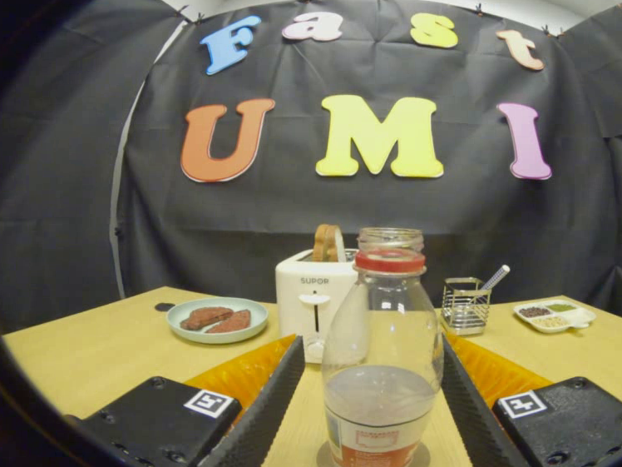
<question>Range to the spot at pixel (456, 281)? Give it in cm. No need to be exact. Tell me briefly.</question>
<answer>48 centimeters, roughly.</answer>
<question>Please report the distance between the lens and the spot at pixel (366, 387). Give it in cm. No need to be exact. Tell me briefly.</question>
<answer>Approximately 10 centimeters.</answer>
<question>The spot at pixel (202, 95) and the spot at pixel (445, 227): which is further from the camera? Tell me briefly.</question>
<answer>Farther: the spot at pixel (202, 95)</answer>
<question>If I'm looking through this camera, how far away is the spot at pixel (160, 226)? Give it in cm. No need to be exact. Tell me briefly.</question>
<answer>It's about 78 centimeters away.</answer>
